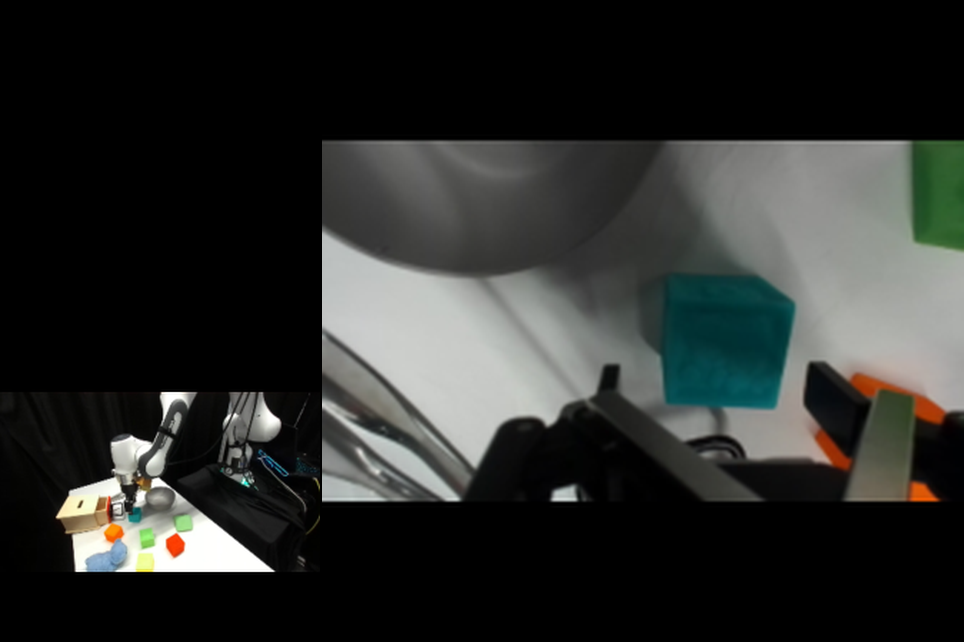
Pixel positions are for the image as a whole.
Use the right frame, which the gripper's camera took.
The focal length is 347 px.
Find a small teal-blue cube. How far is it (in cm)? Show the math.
Location: (727, 342)
Endpoints: (663, 337), (786, 344)
Size in pixels = sqrt((786 - 663)^2 + (344 - 337)^2) = 123 px
Actual size: about 5.7 cm
Distance from the camera = focal length * actual size / size in pixels = 347 * 5.7 / 123 = 16.1 cm
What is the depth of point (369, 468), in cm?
23.3
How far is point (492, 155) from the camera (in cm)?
17.9
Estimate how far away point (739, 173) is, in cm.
18.5
